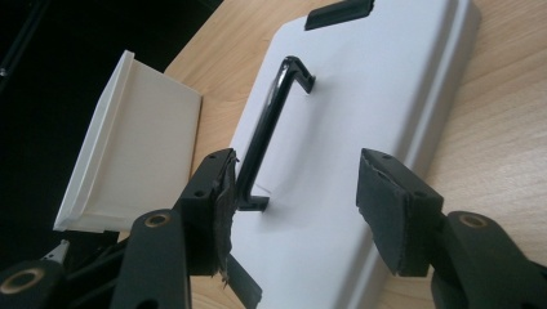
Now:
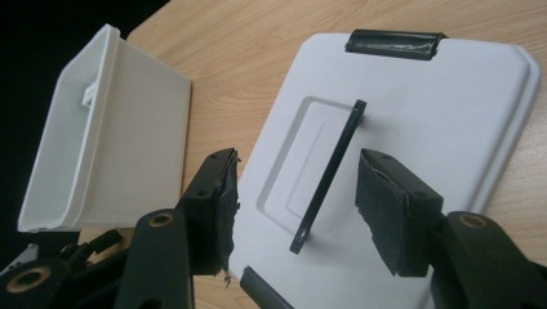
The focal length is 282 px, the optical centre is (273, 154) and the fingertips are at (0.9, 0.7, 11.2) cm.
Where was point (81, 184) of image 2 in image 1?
[90, 175]
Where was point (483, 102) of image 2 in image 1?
[412, 39]
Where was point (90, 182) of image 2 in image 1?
[99, 176]
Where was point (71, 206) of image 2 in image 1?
[79, 195]
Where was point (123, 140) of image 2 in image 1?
[131, 142]
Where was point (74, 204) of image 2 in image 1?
[81, 193]
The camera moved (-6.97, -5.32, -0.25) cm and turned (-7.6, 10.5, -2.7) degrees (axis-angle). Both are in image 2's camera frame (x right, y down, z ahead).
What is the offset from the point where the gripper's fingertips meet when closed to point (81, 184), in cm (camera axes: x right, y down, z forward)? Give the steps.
In image 1: (90, 175)
Lens distortion: small
With the camera's turn undone = (90, 175) rotated by (7.6, -10.5, 2.7) degrees = (5, 126)
Disparity in x = 5 - 81 = -76 px
Pixels from centre = 5 - 273 = -268 px
Depth = (focal length * move right - pixels from centre * move ahead) / disparity = (282 * (-6.97) - (-268) * (-0.25)) / (-76) = (-1965.54 - 67) / (-76) = -2032.54 / (-76) = 26.7 cm
Right of the camera: about -18.3 cm
Down from the camera: about 3.0 cm
From the fingertips = (right, down, depth) - fingertips = (-18.3, 3.0, 26.7) - (0.9, 0.7, 11.2) = (-19.2, 2.3, 15.5) cm
Between the fingers? no
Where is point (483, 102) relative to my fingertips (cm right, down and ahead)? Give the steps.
In image 1: (412, 39)
Lens distortion: small
With the camera's turn undone = (412, 39) rotated by (7.6, -10.5, 2.7) degrees = (365, 9)
Disparity in x = 365 - 483 = -118 px
Pixels from centre = 365 - 273 = 92 px
Depth = (focal length * move right - pixels from centre * move ahead) / disparity = (282 * (-6.97) - 92 * (-0.25)) / (-118) = (-1965.54 - (-23)) / (-118) = -1942.54 / (-118) = 16.5 cm
Right of the camera: about 12.5 cm
Down from the camera: about -3.1 cm
From the fingertips = (right, down, depth) - fingertips = (12.5, -3.1, 16.5) - (0.9, 0.7, 11.2) = (11.6, -3.8, 5.3) cm
Between the fingers? no
